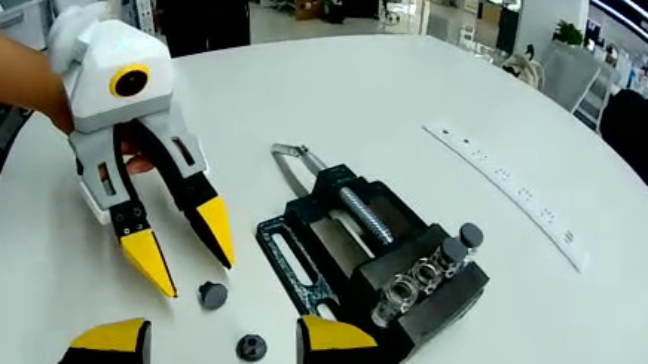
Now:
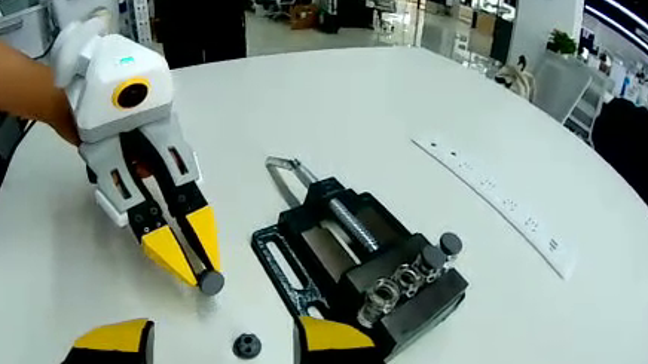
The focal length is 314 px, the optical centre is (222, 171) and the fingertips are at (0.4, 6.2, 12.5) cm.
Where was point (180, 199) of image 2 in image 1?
[189, 191]
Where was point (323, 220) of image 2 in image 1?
[332, 210]
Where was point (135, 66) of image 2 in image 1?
[135, 52]
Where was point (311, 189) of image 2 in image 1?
[320, 177]
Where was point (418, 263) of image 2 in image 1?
[437, 257]
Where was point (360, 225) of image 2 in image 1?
[373, 215]
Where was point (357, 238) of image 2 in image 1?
[370, 230]
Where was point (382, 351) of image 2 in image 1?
[399, 353]
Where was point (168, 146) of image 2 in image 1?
[172, 136]
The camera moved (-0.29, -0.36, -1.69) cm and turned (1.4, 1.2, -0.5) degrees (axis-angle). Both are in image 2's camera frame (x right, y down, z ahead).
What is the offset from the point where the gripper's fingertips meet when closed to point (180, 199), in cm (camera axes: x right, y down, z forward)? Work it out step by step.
In image 1: (189, 191)
Lens distortion: small
Corrected for the turn = (189, 191) rotated by (-1.4, -1.2, 0.5) degrees = (182, 198)
Shift in x = 182 - 180 = 2 px, too small to triangulate
Estimated depth ~ 22.9 cm
Right of the camera = (x - centre x) * depth / focal length = (180 - 222) * 22.9 / 314 = -3.1 cm
Down from the camera = (y - centre y) * depth / focal length = (199 - 171) * 22.9 / 314 = 2.0 cm
Offset = (right, down, depth) - fingertips = (-3.1, 2.0, 22.9) - (0.4, 6.2, 12.5) = (-3.5, -4.2, 10.4) cm
Between the fingers? no
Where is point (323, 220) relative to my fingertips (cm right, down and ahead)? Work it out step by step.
In image 1: (332, 210)
Lens distortion: small
Corrected for the turn = (332, 210) rotated by (-1.4, -1.2, 0.5) degrees = (325, 218)
Shift in x = 325 - 323 = 2 px, too small to triangulate
Estimated depth ~ 25.2 cm
Right of the camera ~ 8.5 cm
Down from the camera ~ 4.1 cm
Offset = (right, down, depth) - fingertips = (8.5, 4.1, 25.2) - (0.4, 6.2, 12.5) = (8.1, -2.1, 12.7) cm
Between the fingers? no
